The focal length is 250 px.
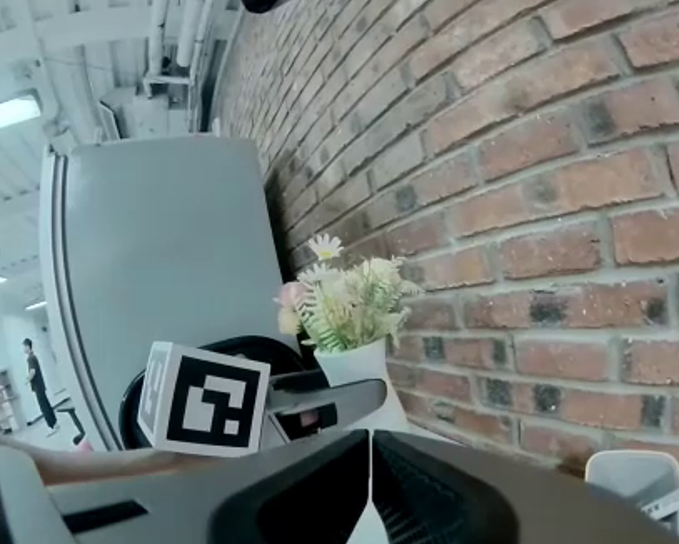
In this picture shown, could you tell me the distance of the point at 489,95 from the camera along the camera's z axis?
232mm

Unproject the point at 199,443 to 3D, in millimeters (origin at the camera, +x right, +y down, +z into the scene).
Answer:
(-86, 96, 121)

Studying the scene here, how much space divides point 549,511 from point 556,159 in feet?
0.929

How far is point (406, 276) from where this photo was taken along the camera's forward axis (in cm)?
38.7

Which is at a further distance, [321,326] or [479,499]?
[321,326]

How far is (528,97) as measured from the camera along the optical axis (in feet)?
0.647

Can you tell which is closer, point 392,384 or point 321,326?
point 321,326

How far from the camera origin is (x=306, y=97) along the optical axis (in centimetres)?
56.3

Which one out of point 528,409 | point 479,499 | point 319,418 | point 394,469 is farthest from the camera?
point 528,409

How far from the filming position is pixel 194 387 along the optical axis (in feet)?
0.430

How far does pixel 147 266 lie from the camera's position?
49.8cm

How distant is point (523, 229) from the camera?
0.752 feet

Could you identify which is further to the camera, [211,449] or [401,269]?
[401,269]

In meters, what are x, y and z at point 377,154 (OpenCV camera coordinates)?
(0.059, -0.194, 0.399)

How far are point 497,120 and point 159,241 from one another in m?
0.647

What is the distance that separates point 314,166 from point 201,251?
0.323 metres

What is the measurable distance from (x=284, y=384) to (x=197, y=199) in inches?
21.02

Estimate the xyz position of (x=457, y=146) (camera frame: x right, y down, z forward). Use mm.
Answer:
(140, -160, 279)

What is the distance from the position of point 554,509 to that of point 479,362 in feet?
0.982

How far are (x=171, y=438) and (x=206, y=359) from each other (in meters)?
0.051

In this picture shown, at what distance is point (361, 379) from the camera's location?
0.748 ft

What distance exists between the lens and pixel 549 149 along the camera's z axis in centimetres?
19.2

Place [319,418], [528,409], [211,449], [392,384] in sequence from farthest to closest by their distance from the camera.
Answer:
[392,384] → [528,409] → [319,418] → [211,449]
